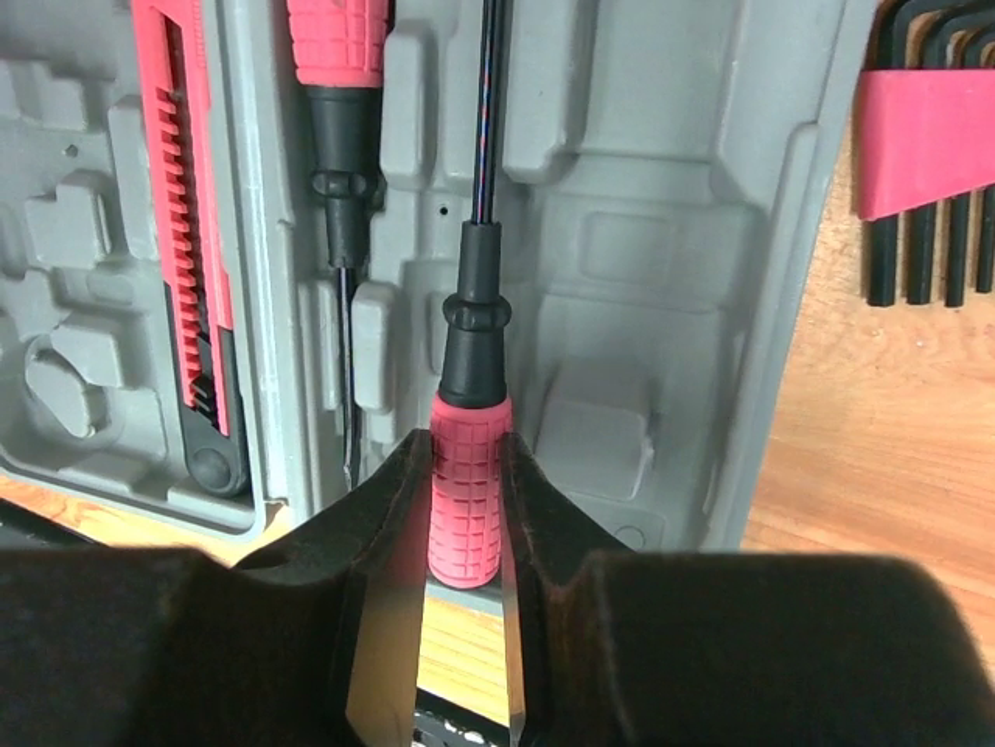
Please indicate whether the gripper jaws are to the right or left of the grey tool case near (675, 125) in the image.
left
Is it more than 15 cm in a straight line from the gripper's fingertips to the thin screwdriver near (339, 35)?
No.
